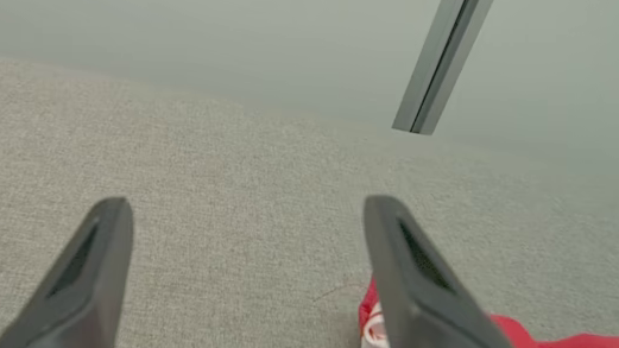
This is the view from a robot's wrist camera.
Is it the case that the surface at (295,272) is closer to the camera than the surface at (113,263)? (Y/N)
N
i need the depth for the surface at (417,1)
0.721 metres
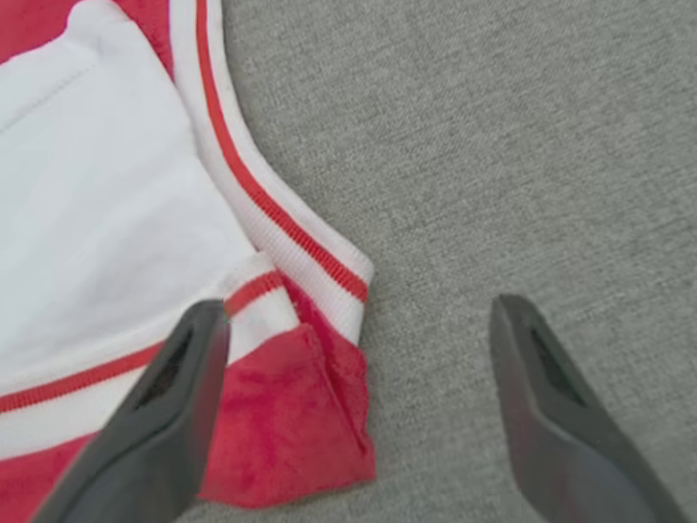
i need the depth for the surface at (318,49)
0.159 metres
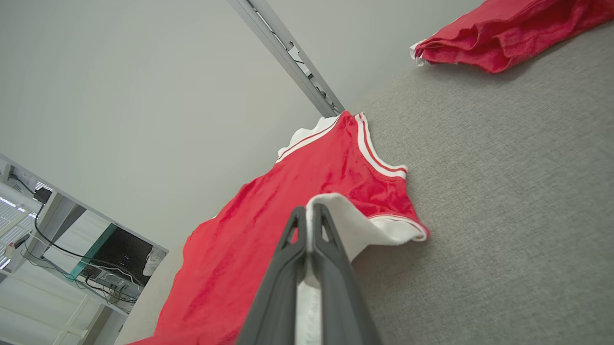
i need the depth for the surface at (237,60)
0.636 metres
